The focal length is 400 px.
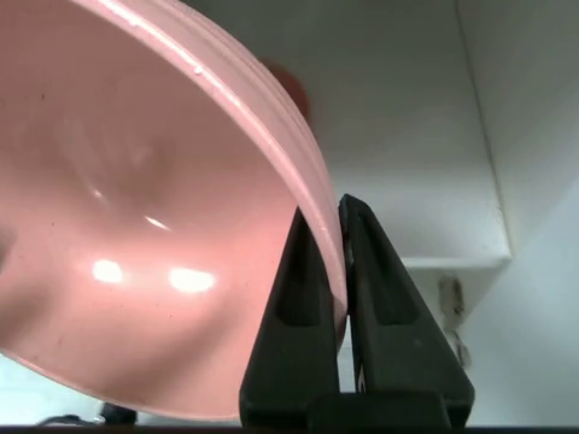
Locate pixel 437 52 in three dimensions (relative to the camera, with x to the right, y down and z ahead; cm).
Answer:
(13.1, -14.5, 34.2)

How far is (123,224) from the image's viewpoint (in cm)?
16.4

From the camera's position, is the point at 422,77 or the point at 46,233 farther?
the point at 422,77

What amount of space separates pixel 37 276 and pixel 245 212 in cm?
8.4

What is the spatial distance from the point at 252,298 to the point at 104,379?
66 mm

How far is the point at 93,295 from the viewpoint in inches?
6.40

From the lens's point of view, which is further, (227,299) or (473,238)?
(473,238)

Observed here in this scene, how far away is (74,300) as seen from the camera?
160mm

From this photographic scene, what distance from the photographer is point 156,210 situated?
6.46 inches

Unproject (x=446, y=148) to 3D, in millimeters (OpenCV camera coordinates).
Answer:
(123, -53, 302)

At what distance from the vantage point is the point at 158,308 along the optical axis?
0.542 feet

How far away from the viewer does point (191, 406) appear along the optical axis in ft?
0.483

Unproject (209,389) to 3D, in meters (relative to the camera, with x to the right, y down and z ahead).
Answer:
(-0.030, 0.065, 0.149)

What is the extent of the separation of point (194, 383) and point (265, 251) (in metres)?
0.058

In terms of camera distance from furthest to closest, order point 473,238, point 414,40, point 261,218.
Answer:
point 414,40
point 473,238
point 261,218

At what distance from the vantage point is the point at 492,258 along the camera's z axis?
0.262m

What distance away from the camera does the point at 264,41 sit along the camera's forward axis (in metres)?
0.401

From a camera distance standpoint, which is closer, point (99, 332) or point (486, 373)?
point (99, 332)

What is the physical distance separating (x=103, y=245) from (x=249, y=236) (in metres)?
0.061

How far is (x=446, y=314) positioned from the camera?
421mm

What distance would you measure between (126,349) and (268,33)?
13.64 inches

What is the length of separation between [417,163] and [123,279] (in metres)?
0.227

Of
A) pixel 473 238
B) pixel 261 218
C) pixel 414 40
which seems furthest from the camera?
pixel 414 40
